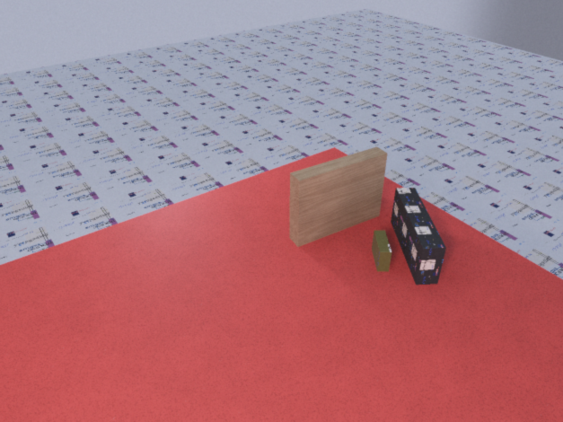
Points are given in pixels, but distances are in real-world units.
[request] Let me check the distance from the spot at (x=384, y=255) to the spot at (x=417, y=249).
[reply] 6.4 cm
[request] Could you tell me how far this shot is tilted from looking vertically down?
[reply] 55°
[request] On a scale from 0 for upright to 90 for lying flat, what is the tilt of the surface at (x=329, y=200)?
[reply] 0°
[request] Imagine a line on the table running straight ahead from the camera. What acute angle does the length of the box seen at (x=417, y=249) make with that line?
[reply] 3°
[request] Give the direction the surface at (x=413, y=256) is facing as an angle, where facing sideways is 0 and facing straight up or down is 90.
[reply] 0°
